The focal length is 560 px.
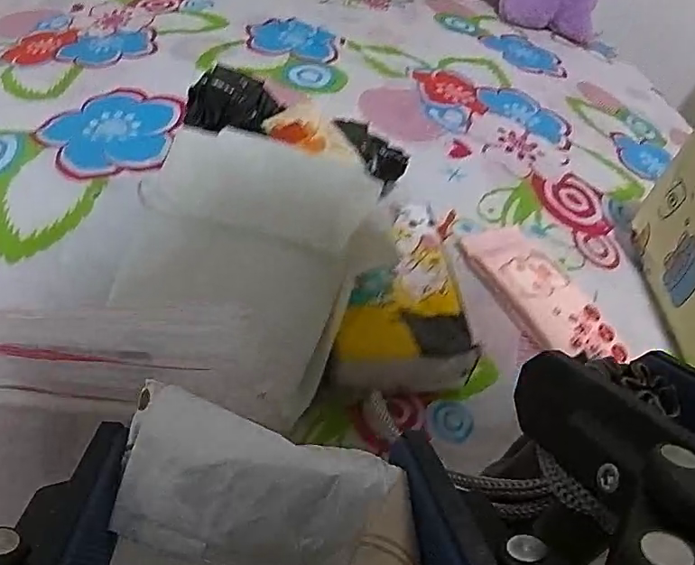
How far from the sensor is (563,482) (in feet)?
0.325

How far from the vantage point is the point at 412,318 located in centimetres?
18.0

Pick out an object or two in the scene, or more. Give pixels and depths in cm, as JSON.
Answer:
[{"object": "white soft tissue pack", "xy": [245, 485], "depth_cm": 9.5}]

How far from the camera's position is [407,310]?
0.596ft

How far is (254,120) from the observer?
0.226 m

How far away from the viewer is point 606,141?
14.53 inches

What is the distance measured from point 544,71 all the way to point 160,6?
332 mm

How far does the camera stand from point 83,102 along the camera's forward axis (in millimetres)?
284

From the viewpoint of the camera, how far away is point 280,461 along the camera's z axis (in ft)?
0.324

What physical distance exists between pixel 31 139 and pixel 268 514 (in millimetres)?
246

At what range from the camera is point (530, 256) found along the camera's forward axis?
243 millimetres

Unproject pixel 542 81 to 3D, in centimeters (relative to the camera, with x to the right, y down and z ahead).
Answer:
(16.5, -16.4, 42.0)

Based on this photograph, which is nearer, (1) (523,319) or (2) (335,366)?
(2) (335,366)

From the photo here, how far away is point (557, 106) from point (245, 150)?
0.307m

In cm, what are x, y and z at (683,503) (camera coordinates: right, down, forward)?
(4.5, 2.8, 5.9)

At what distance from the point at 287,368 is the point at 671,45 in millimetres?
855

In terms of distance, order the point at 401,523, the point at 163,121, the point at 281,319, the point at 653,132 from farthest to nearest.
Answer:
1. the point at 653,132
2. the point at 163,121
3. the point at 281,319
4. the point at 401,523

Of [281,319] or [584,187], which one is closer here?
[281,319]
